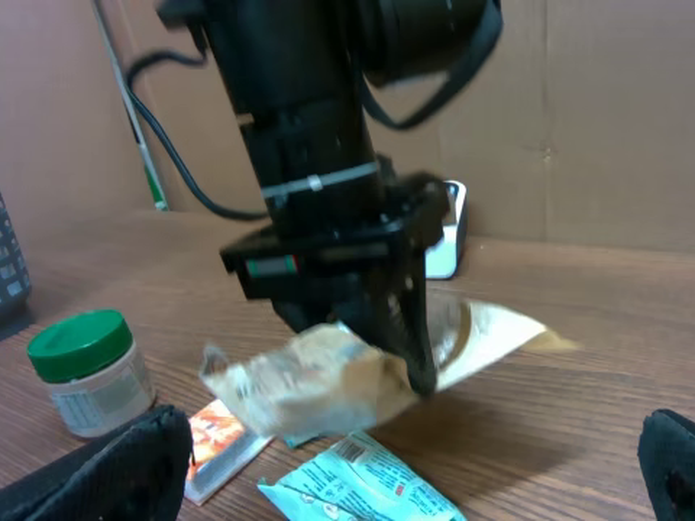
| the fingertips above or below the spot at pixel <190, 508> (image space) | above |
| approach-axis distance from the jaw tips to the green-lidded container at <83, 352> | 21 cm |
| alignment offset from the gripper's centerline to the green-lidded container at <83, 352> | left by 25 cm, down by 14 cm |
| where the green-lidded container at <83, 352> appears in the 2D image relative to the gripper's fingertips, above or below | above |
